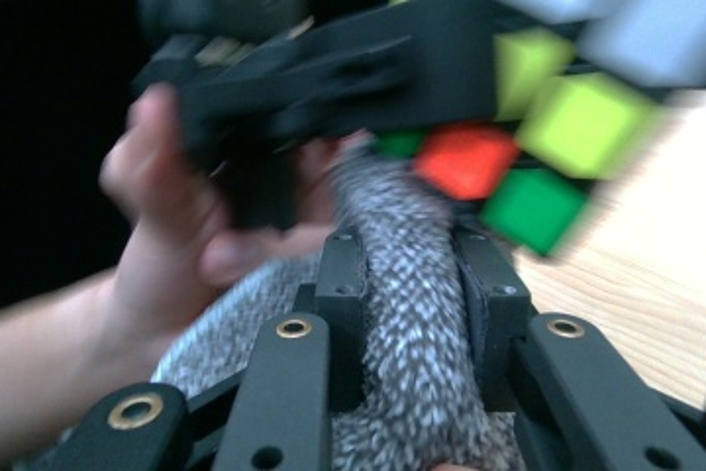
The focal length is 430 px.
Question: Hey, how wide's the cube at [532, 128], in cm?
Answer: 1.7 centimetres

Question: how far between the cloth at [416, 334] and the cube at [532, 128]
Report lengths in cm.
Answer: 4.3 centimetres

